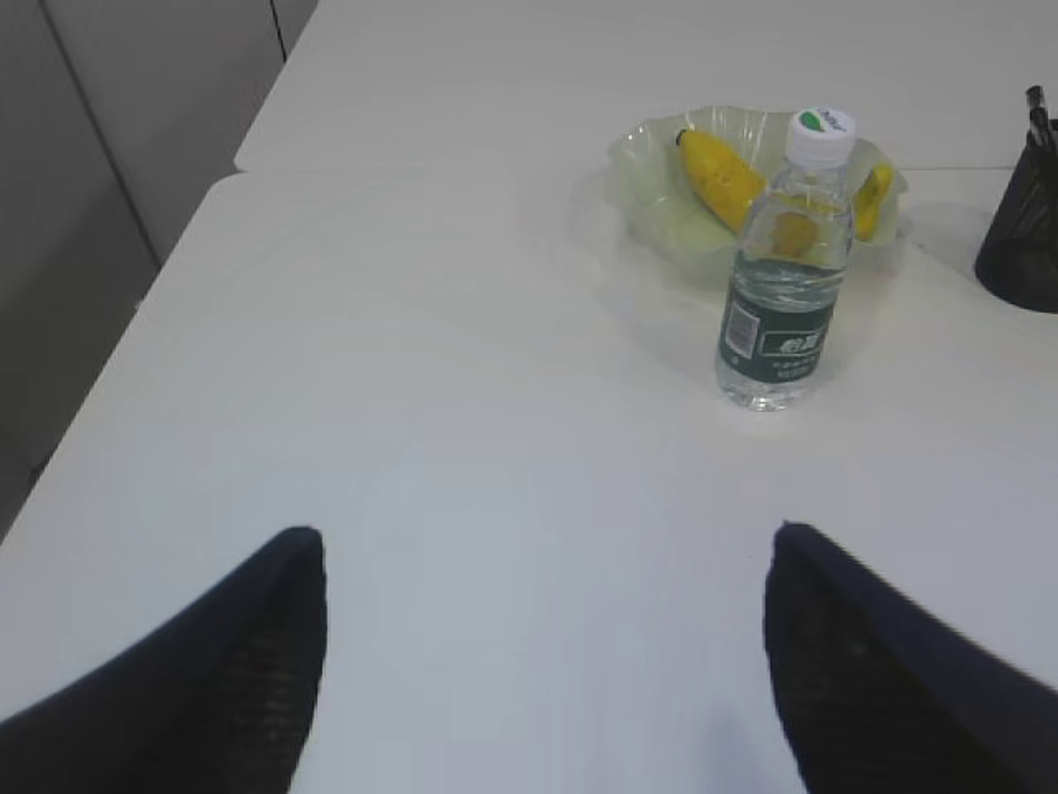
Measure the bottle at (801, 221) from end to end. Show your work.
True size ~ 17.8 cm
Opposite edges: (747, 407), (834, 110)
Apparent size = sqrt((834 - 747)**2 + (407 - 110)**2) = 309 px
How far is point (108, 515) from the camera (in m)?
0.452
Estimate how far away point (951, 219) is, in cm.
64.1
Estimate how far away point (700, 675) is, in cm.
37.8
